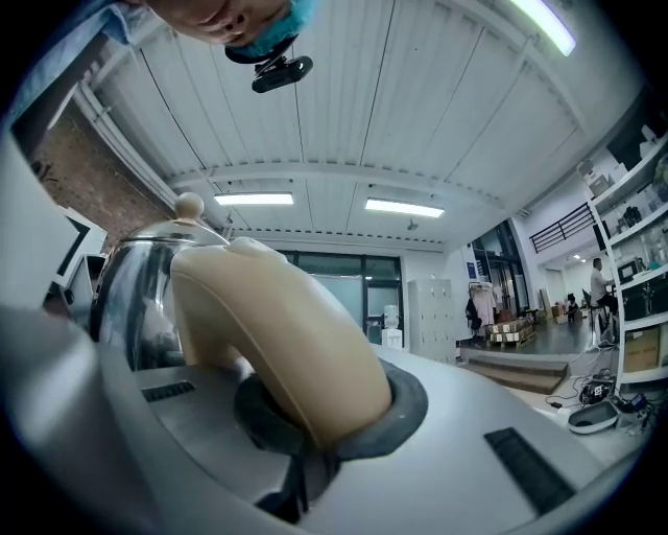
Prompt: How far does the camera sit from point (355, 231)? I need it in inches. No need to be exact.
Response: ~138 in

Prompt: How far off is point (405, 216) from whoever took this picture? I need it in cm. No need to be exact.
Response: ~283 cm

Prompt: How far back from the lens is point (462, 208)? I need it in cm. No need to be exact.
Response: ~234 cm

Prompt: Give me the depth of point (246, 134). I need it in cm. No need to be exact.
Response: ~137 cm

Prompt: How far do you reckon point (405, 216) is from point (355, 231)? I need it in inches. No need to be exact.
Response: ~44 in

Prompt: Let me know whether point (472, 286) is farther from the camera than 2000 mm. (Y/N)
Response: Y

